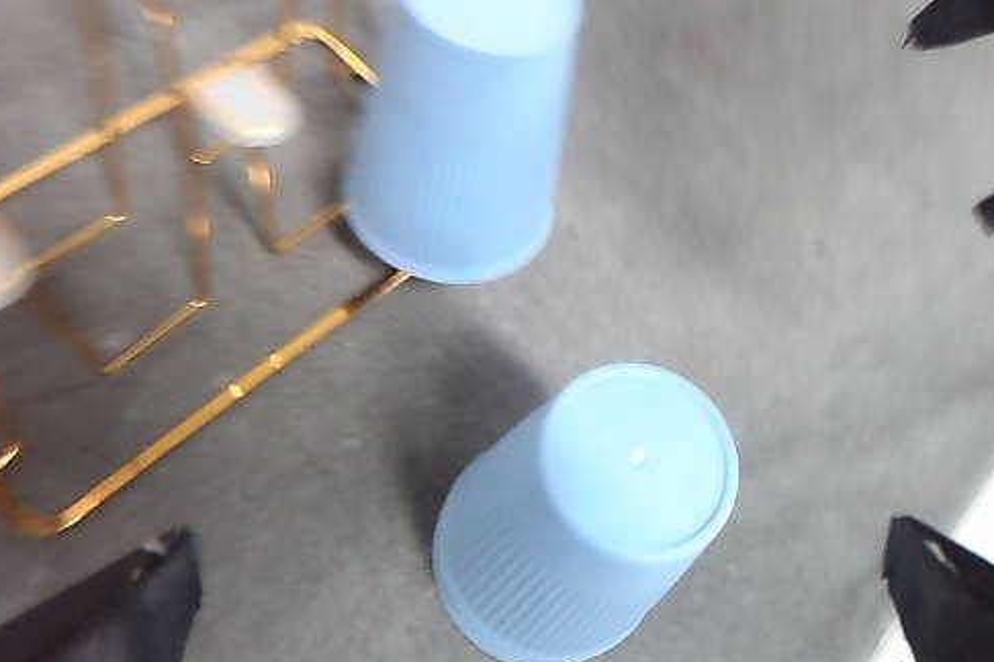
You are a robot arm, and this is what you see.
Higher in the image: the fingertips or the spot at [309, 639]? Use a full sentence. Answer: The fingertips are higher in the image.
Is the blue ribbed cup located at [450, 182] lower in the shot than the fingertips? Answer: No.
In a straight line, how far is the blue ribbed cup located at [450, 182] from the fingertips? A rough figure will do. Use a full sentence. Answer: Distance from the claw tips to the blue ribbed cup located at [450, 182] is estimated at 21 cm.
